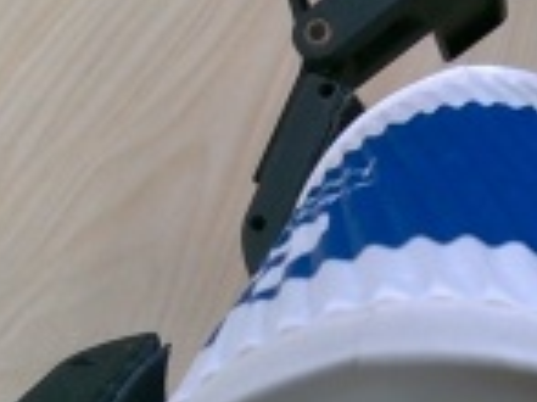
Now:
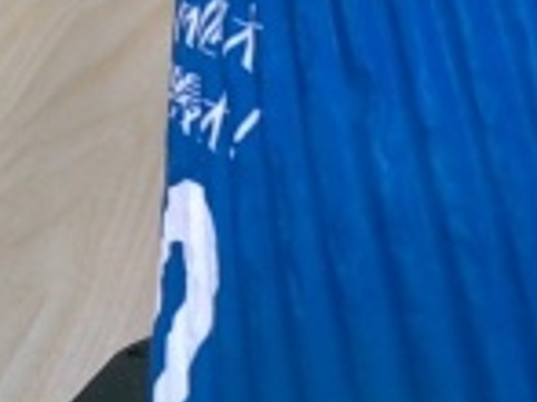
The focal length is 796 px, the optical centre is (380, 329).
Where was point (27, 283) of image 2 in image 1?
out of view
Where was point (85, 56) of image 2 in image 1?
[107, 199]
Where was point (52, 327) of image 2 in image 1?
out of view
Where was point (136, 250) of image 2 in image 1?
hidden
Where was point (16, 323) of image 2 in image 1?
out of view
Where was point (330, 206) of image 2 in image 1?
out of view
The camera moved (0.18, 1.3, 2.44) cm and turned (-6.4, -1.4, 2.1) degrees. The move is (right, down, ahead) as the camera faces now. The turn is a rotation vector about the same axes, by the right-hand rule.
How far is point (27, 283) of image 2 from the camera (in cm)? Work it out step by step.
Same point in image 1: out of view, so can't triangulate
Depth ~ 20.3 cm
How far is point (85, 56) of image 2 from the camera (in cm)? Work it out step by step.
Same point in image 1: (107, 199)
Lens distortion: small
Corrected for the turn = (107, 199) rotated by (6.4, 1.4, -2.1) degrees = (116, 117)
Disparity in y = 117 - 56 = 61 px
Pixels from centre = 117 - 329 = -212 px
Depth = (focal length * move down - pixels from centre * move ahead) / disparity = (796 * 1.3 - (-212) * 2.44) / 61 = (1034.8 - (-517.28)) / 61 = 1552.08 / 61 = 25.4 cm
